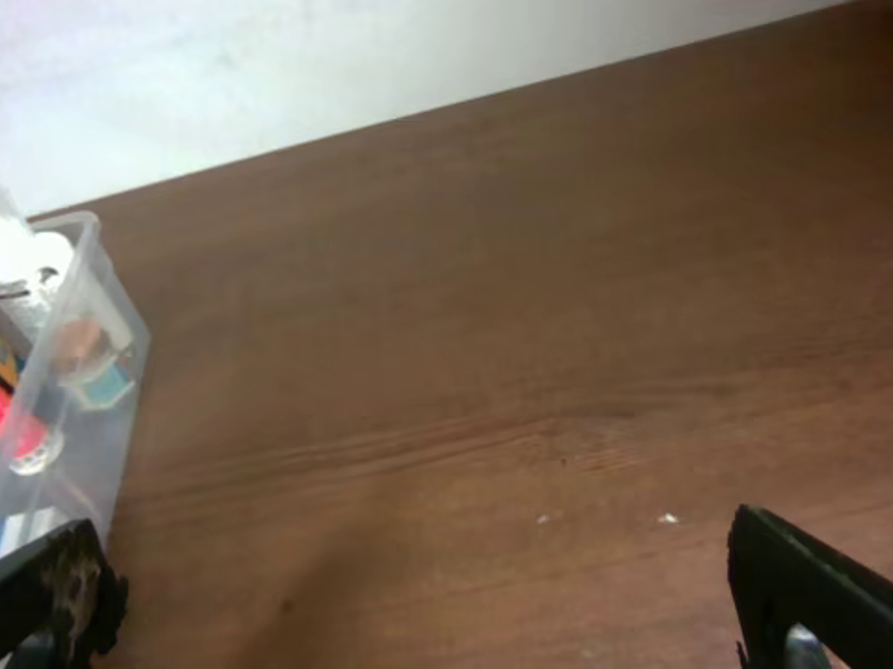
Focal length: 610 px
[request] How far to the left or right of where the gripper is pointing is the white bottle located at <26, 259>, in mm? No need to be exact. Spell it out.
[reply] left: two hundred twenty-eight millimetres
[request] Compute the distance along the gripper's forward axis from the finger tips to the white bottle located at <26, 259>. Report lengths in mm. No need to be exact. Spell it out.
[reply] two hundred eighty-four millimetres
